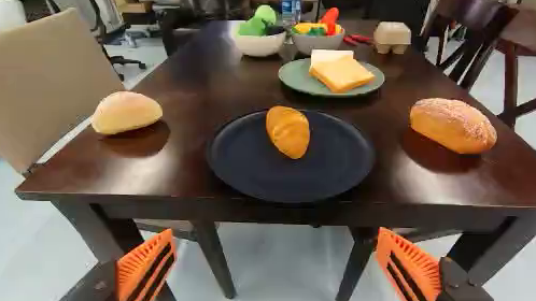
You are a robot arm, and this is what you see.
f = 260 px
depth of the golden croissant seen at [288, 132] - 38.5 centimetres.
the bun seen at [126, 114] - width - 6.7 centimetres.
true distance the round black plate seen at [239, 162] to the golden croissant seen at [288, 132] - 8.7 centimetres.
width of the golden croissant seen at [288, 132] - 6.5 centimetres.
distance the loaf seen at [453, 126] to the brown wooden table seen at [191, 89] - 53.7 centimetres.
